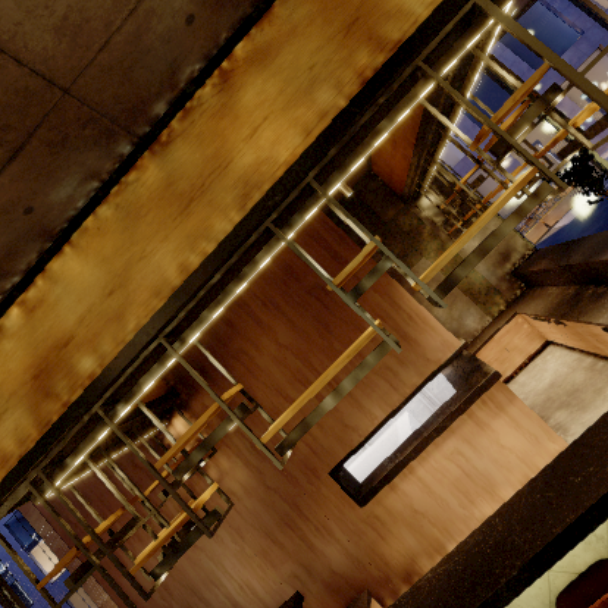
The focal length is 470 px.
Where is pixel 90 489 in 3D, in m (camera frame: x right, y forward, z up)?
(-2.83, 6.23, -2.44)

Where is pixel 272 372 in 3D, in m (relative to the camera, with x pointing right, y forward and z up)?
(-0.40, 5.81, -0.83)

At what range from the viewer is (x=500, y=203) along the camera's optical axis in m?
2.93

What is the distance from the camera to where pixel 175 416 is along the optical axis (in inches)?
237

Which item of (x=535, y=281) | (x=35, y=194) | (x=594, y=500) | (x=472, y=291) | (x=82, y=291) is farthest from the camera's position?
(x=472, y=291)

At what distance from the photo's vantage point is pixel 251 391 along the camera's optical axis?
5.86 metres

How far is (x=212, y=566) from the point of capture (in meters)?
5.99

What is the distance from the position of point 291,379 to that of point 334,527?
6.01 ft

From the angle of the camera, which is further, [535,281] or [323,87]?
[535,281]

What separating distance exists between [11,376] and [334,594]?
4.52m

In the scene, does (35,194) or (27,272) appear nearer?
(35,194)

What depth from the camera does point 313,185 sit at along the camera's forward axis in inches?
121

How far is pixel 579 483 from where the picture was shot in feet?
8.87

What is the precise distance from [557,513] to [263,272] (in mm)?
3981

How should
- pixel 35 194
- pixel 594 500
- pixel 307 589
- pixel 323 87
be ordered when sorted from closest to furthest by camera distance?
pixel 594 500 → pixel 35 194 → pixel 323 87 → pixel 307 589

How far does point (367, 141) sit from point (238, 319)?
321cm

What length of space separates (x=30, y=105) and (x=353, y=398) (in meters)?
4.45

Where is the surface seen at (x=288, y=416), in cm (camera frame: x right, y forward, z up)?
(-11, 317, -74)

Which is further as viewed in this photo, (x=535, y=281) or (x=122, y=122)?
(x=535, y=281)

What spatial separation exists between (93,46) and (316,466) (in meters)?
4.90

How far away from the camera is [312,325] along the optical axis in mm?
5724

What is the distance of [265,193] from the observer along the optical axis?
3.07 metres

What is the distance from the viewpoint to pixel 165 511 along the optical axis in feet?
19.9
